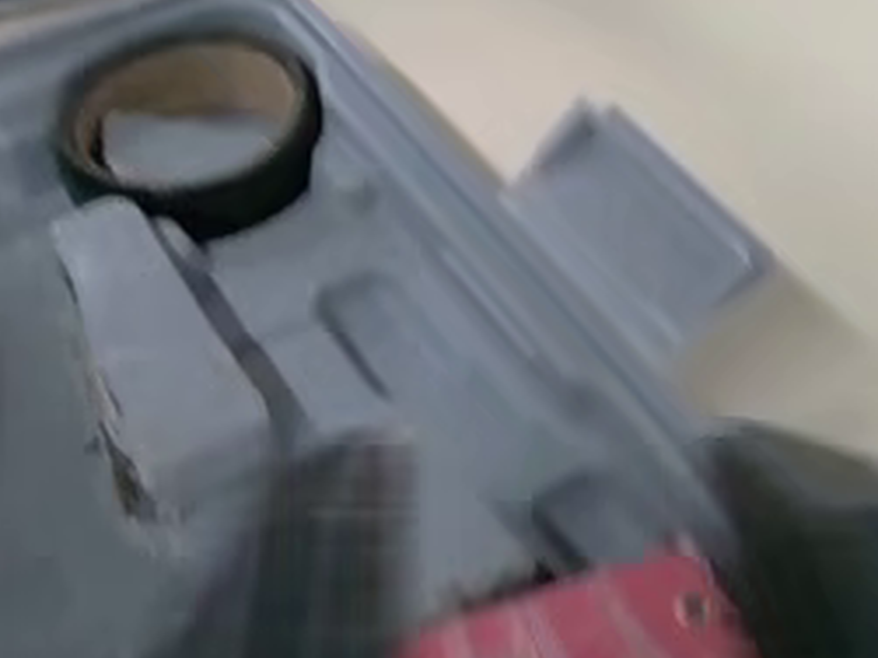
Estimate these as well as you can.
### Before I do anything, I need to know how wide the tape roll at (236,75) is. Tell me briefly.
Around 1.6 inches, I'd say.

